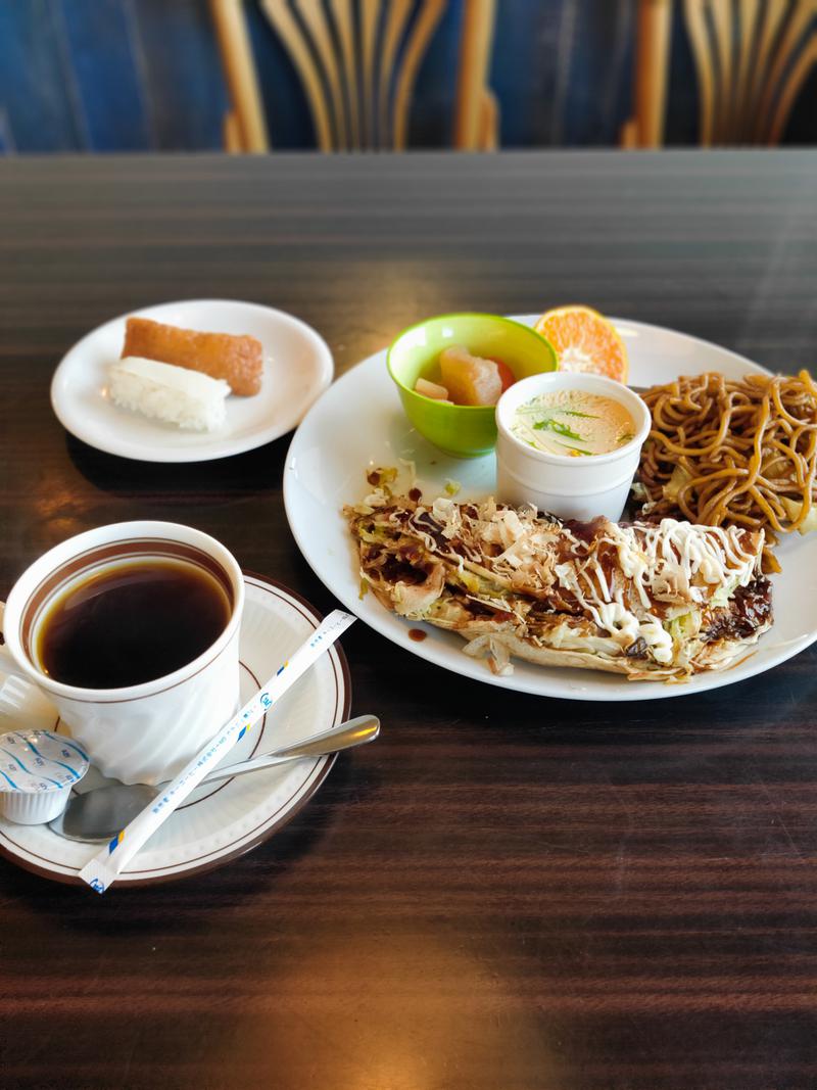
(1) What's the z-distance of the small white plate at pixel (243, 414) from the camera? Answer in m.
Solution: 0.552 m.
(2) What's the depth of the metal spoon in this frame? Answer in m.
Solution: 0.365 m.
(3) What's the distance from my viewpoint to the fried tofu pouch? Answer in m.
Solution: 0.558 m.
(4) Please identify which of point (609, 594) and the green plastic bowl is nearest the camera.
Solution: Point (609, 594).
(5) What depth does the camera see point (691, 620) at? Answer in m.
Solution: 0.412 m.
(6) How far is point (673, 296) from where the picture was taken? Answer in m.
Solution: 0.645 m.
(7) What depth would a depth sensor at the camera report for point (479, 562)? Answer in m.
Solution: 0.431 m.
